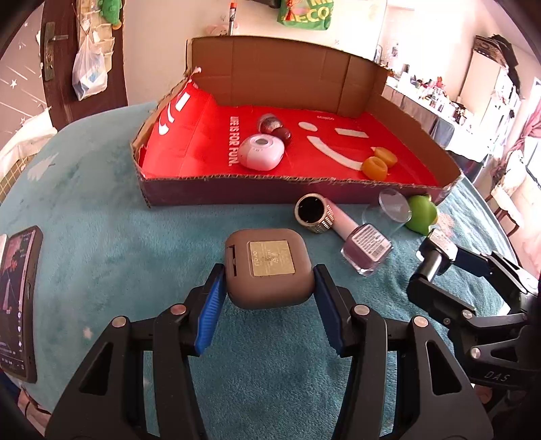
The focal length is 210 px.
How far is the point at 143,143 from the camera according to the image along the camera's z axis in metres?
0.134

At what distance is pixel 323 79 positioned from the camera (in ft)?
1.047

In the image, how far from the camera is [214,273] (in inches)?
4.07

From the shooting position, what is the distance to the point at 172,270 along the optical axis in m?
0.136

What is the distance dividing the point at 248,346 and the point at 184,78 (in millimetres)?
344

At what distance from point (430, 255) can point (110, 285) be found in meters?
0.243

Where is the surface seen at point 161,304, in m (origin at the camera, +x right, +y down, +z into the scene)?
(-0.072, 0.059, 0.118)

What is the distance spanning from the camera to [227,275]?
4.16 inches

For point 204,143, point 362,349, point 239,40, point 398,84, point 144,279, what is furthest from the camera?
point 398,84

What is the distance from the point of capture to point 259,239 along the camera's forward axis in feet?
0.393

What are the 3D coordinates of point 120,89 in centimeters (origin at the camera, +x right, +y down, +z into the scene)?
(-96.9, -83.0, 91.9)

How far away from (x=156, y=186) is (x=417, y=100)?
181.4 centimetres

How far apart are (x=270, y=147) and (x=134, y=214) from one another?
0.490 feet

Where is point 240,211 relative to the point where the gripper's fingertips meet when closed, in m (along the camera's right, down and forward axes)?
(-0.024, -0.039, 0.050)

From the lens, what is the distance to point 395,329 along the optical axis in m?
0.065

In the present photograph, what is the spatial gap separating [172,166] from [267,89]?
253 mm

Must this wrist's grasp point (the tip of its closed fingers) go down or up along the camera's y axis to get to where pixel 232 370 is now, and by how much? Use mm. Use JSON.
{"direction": "down", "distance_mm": 56}

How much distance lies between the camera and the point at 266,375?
98 millimetres

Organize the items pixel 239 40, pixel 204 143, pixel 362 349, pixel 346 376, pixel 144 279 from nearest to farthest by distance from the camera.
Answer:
1. pixel 362 349
2. pixel 346 376
3. pixel 144 279
4. pixel 204 143
5. pixel 239 40

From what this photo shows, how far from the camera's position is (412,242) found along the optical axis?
0.601 feet

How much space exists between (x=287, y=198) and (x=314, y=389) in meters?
0.151

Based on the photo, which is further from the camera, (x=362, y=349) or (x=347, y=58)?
(x=347, y=58)

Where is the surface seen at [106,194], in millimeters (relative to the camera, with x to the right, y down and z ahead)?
(-173, -23, 173)

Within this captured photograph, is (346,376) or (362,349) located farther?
(346,376)

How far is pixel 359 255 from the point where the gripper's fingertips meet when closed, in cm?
7.4

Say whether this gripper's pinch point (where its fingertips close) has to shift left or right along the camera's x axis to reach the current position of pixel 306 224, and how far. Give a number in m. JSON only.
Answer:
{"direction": "right", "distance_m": 0.029}

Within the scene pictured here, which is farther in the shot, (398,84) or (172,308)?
(398,84)
